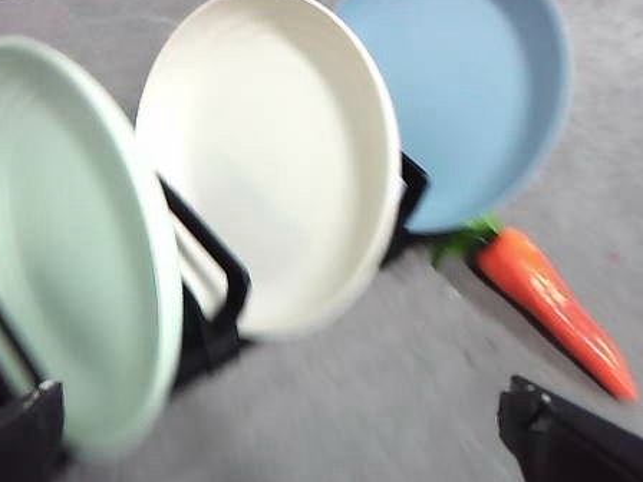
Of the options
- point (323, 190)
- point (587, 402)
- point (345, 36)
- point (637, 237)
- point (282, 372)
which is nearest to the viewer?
point (345, 36)

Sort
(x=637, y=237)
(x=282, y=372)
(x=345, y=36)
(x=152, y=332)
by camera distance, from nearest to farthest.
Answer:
(x=152, y=332) < (x=345, y=36) < (x=282, y=372) < (x=637, y=237)

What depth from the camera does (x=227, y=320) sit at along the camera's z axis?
1.307 feet

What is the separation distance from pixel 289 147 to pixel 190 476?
8.04 inches

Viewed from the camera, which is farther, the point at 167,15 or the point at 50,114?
the point at 167,15

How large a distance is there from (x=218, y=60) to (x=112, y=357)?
8.00 inches

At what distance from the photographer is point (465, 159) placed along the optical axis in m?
0.480

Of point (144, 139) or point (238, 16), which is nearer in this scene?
point (238, 16)

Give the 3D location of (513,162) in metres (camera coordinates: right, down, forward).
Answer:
(0.130, -0.053, 0.457)

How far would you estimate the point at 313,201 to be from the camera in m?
0.390

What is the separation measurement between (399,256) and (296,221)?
14.1 centimetres

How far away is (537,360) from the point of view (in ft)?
1.561

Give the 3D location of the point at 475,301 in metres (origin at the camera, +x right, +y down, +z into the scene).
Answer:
(0.117, 0.047, 0.501)

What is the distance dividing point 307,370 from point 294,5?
225mm

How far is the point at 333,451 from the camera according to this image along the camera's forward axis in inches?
15.48

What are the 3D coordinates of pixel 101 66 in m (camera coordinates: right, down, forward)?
(-0.201, -0.159, 0.595)

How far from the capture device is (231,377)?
0.414 metres

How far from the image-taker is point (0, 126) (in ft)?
1.139

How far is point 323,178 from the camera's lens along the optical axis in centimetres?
38.4

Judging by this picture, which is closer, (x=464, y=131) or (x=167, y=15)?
(x=464, y=131)

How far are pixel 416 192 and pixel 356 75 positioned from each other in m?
0.138

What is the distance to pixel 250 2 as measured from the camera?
0.392 metres

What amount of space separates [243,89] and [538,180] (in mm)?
322
